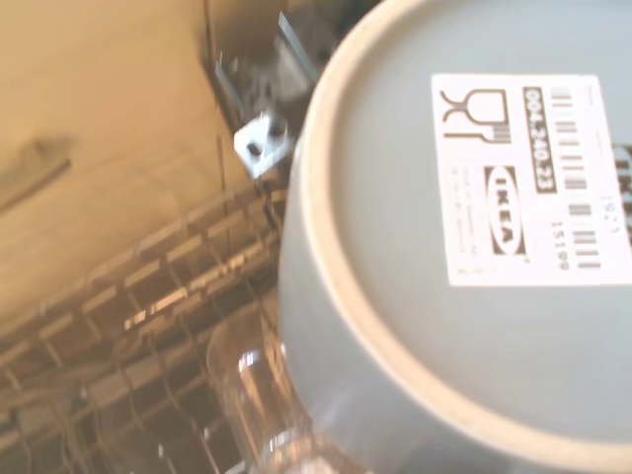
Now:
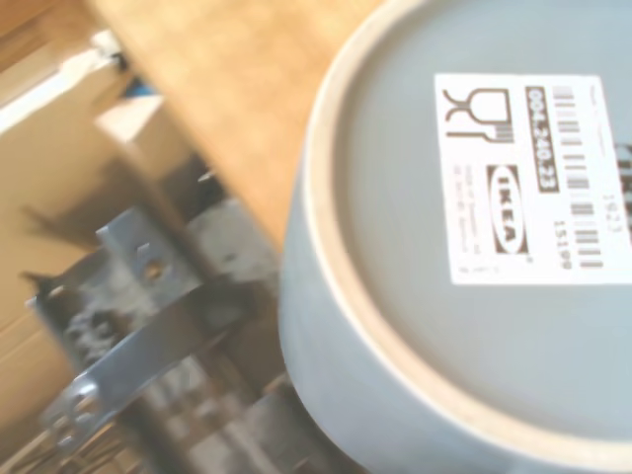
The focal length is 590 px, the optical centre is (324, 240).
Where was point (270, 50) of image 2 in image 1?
out of view
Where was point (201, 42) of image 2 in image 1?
out of view
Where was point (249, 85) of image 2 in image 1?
out of view
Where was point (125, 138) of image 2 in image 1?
out of view
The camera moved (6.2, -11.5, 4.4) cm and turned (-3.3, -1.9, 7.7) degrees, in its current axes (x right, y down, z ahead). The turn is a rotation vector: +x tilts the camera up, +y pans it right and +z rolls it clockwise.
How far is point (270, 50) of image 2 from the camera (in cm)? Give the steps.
In image 1: out of view, so can't triangulate
Depth ≈ 17.8 cm
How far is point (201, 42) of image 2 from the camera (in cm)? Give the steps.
In image 1: out of view, so can't triangulate
Depth ≈ 17.9 cm
